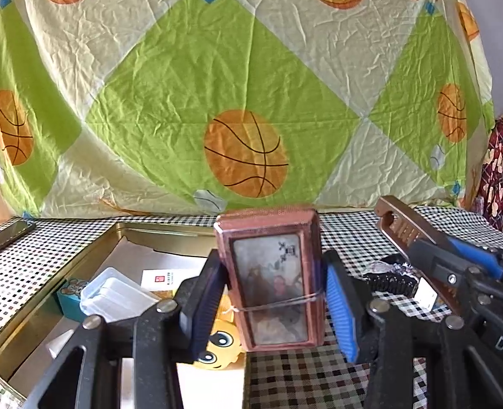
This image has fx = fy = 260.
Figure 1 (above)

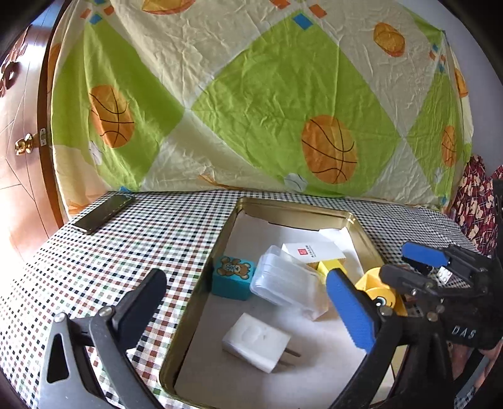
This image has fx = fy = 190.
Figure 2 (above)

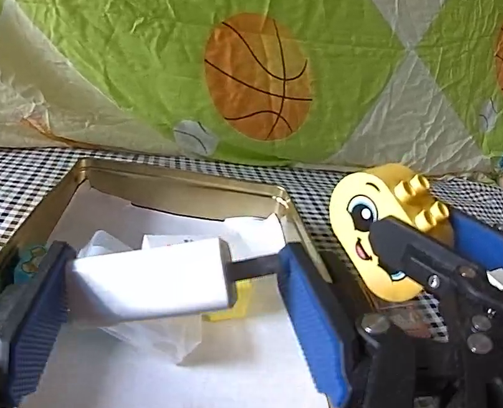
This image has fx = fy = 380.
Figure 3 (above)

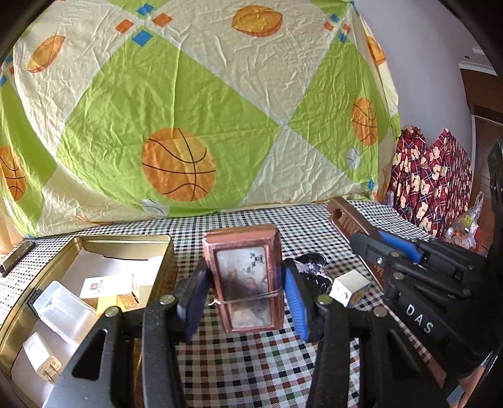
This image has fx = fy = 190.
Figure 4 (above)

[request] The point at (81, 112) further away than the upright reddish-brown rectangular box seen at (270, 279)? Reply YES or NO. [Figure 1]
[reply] YES
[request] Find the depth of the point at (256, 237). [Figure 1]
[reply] I'd say 102 mm.
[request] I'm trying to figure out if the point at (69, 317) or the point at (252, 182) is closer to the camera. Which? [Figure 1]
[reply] The point at (69, 317) is nearer the lens.
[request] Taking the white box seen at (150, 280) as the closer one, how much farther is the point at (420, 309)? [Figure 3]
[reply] by 206 mm
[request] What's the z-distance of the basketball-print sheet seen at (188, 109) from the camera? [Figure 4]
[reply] I'd say 330 mm.
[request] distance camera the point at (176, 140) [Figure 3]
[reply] Roughly 485 mm from the viewpoint.
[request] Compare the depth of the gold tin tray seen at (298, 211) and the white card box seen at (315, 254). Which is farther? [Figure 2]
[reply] The farther one is the gold tin tray.
